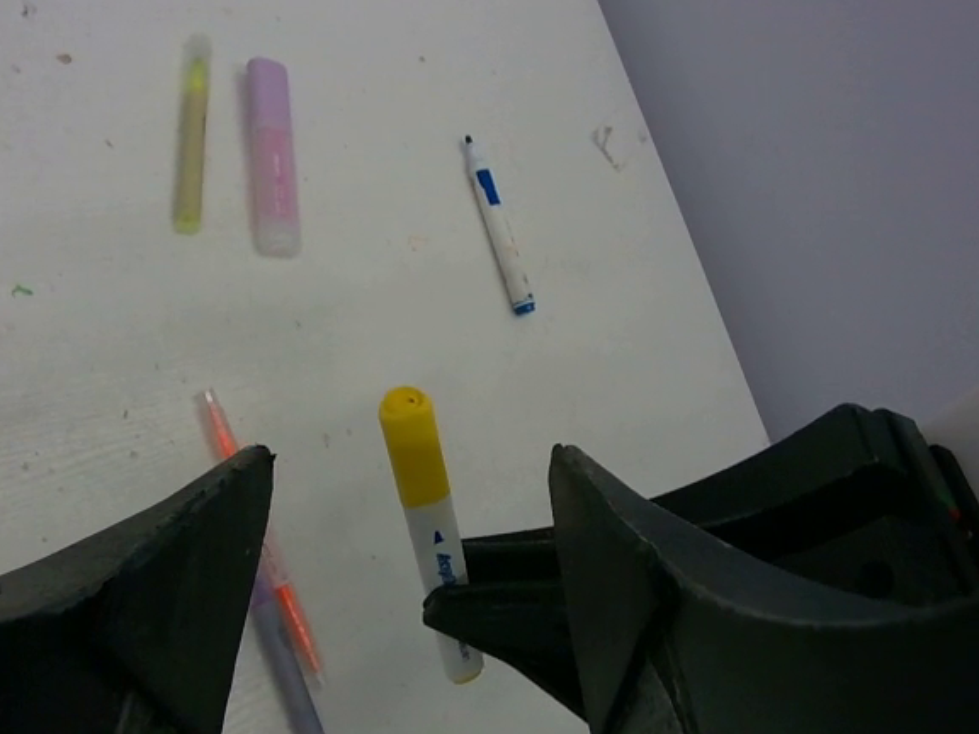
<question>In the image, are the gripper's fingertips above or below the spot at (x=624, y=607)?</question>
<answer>In the image, the gripper's fingertips are above the spot at (x=624, y=607).</answer>
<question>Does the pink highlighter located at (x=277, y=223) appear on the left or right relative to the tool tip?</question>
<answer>Left!</answer>
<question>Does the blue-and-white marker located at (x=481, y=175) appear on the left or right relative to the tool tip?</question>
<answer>Right!</answer>
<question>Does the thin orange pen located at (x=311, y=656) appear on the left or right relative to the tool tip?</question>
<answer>Left!</answer>
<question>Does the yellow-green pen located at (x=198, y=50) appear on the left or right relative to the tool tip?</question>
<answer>Left!</answer>
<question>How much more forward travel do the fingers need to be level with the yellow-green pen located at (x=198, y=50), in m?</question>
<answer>0.299 metres.</answer>
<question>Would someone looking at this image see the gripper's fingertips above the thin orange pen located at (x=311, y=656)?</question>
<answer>Yes.</answer>
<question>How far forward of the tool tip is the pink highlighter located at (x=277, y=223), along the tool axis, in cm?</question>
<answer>Still 21.4 centimetres.</answer>
